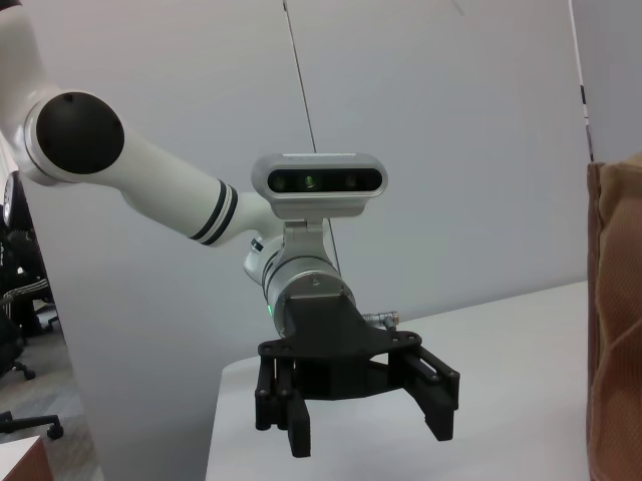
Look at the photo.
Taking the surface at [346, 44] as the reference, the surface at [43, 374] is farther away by 263.7 cm.
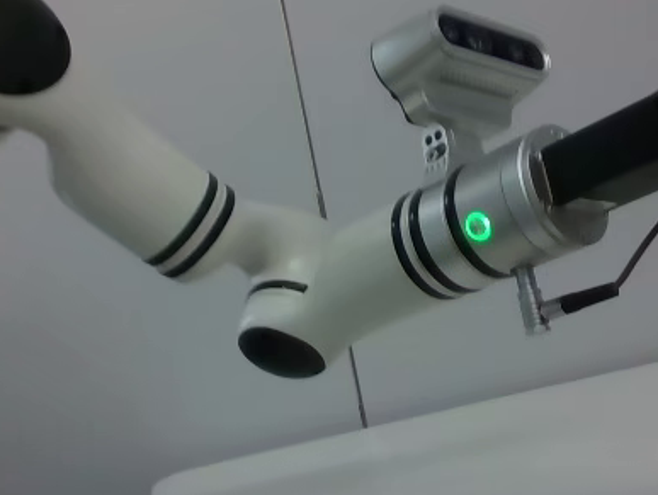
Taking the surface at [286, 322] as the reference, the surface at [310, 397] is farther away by 36.0 cm.
